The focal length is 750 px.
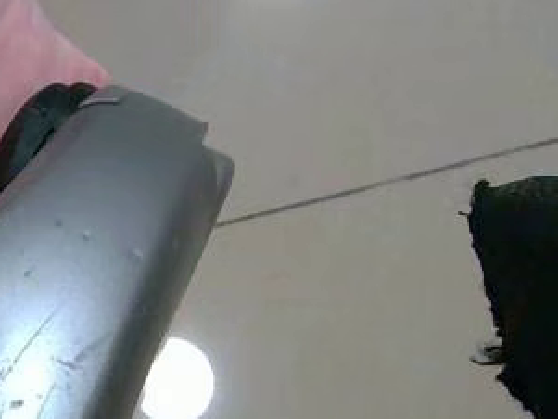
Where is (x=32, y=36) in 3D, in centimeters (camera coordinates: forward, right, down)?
(50.7, -17.4, -12.2)

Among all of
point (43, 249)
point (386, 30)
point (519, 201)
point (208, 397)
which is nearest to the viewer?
point (519, 201)

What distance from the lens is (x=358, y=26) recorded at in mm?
672

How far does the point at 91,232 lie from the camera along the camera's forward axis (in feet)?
0.623

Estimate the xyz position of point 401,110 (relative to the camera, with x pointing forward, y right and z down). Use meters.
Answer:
(0.657, 0.101, -0.085)

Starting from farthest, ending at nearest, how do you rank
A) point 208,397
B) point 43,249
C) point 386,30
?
1. point 386,30
2. point 208,397
3. point 43,249

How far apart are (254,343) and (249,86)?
8.26 inches

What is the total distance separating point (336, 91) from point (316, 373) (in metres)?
0.231

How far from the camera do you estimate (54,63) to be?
0.528m

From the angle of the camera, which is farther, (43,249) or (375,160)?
(375,160)

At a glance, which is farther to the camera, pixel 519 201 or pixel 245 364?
pixel 245 364

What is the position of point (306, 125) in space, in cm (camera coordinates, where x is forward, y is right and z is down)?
(63.3, 2.1, -7.1)

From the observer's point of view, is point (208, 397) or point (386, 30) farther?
point (386, 30)

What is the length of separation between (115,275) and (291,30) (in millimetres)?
509

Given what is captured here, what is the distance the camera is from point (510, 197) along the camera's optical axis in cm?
9.6

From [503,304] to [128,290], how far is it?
0.099 meters

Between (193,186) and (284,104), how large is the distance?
39.8 cm

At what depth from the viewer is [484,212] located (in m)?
0.101

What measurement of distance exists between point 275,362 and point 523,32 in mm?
379

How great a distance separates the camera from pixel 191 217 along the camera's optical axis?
0.774 feet

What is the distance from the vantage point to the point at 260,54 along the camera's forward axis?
0.641 metres

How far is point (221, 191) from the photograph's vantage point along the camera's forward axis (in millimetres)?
280

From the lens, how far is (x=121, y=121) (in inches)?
9.90
